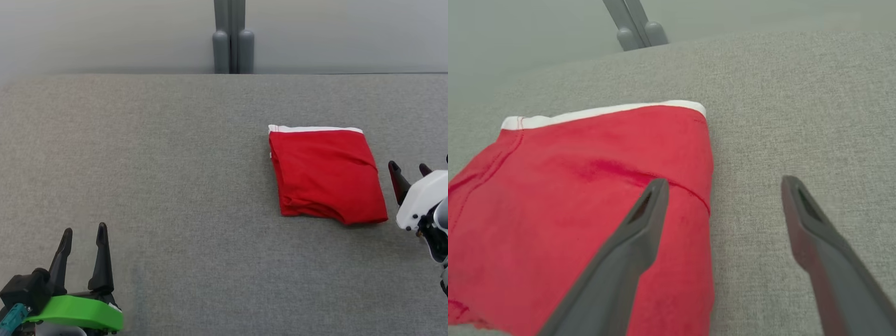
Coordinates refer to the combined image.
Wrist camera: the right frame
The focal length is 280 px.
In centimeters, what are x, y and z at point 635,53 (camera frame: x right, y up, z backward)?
(-4.3, 13.7, -34.4)

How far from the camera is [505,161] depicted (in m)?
0.203

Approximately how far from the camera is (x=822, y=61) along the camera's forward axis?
0.762 feet

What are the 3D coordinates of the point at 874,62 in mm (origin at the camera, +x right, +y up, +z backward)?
(170, 90, -214)

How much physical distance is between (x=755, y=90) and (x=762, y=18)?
444mm

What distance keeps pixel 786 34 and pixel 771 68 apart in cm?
5.8

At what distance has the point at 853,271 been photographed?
0.063m

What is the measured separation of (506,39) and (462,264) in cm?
69.7

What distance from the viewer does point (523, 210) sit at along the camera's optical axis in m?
0.171

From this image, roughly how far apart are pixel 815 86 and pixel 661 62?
0.543 ft

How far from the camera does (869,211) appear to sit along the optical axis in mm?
154

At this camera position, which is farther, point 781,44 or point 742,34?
point 742,34

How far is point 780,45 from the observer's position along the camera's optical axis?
26.4cm

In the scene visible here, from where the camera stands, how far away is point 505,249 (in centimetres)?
15.8

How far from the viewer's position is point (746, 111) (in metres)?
0.223

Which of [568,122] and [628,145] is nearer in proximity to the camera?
[628,145]

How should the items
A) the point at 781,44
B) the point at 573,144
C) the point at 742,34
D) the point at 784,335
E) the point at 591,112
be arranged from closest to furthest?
1. the point at 784,335
2. the point at 573,144
3. the point at 591,112
4. the point at 781,44
5. the point at 742,34
